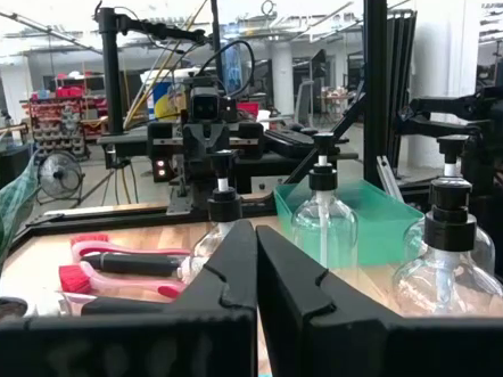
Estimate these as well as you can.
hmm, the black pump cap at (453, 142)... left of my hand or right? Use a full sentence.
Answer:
Relative to my fingers, the black pump cap at (453, 142) is on my right.
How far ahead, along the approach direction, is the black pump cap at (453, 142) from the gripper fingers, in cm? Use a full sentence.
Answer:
Ignoring sideways offset, the black pump cap at (453, 142) is ahead of the fingertips along the tool axis by 20.8 cm.
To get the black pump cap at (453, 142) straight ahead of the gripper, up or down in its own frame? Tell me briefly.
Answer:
You'd move down.
